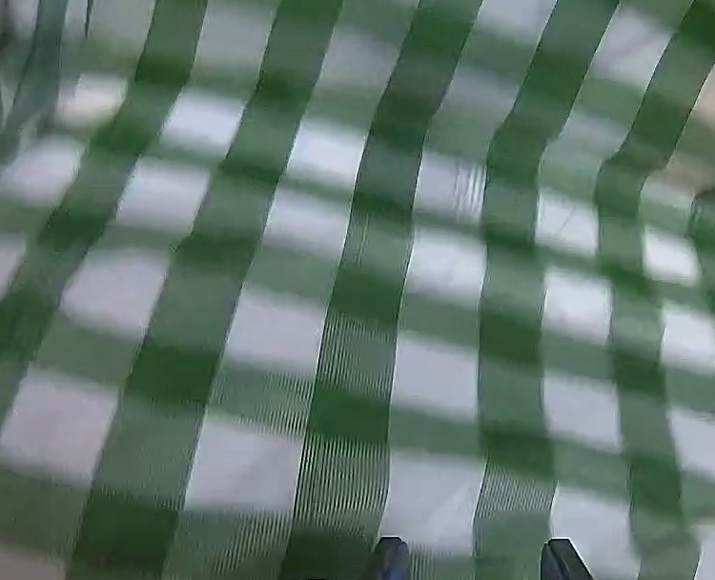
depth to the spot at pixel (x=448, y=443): 23.5 cm
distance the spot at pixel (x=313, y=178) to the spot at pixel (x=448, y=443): 14.0 cm
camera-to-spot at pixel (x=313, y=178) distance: 31.6 cm
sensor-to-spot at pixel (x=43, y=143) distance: 28.5 cm
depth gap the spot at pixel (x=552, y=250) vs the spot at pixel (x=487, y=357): 5.3 cm
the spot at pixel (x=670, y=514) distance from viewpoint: 23.7 cm
